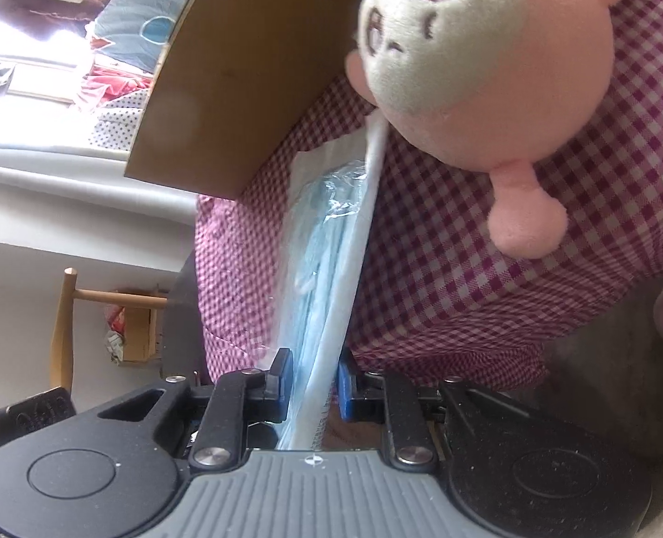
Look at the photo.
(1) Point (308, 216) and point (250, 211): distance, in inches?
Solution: 4.8 inches
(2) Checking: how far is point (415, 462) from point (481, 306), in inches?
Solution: 3.1 inches
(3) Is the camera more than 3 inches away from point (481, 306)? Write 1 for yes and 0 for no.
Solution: 1
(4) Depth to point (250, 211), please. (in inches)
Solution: 11.3 inches
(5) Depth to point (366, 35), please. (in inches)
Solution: 3.8 inches
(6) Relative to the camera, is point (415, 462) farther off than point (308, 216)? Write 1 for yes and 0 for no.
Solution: 0
